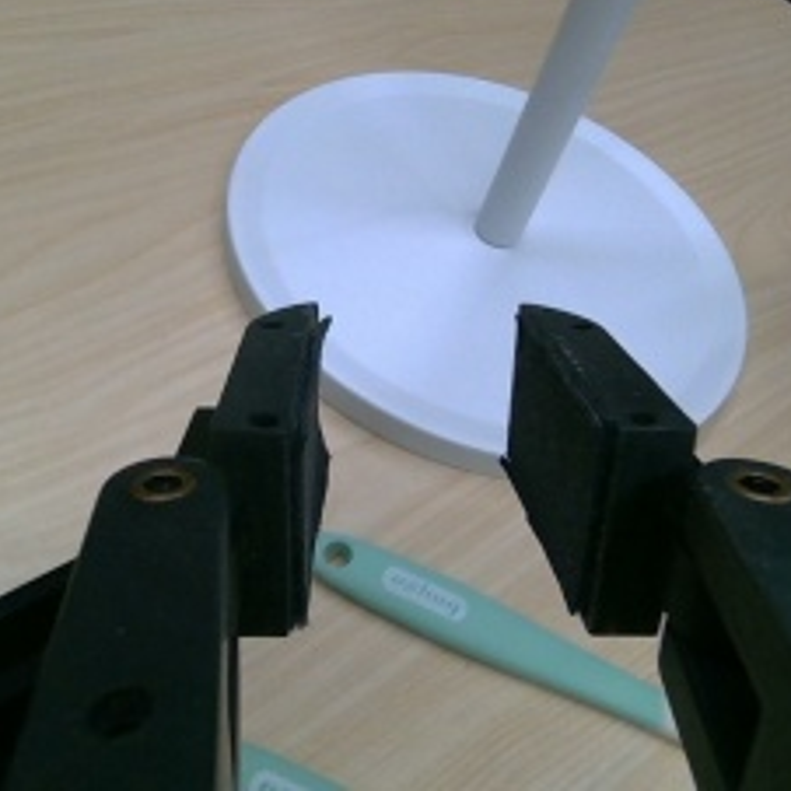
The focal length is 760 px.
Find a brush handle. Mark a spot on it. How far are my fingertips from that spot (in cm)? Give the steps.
Where the fingertips would meet: pixel (431, 422), depth ≈ 11.4 cm
Brush handle: pixel (421, 600), depth ≈ 20.6 cm
Ahead = object depth − fingertip depth = 20.6 − 11.4 = 9.2 cm
Right of the fingertips ≈ 0.5 cm
Down from the fingertips ≈ 5.4 cm
Total distance = √(ahead² + right² + down²) = √(9.2² + 0.5² + 5.4²) = 10.7 cm
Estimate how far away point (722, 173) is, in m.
0.38
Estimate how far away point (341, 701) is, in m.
0.19
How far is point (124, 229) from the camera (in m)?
0.27
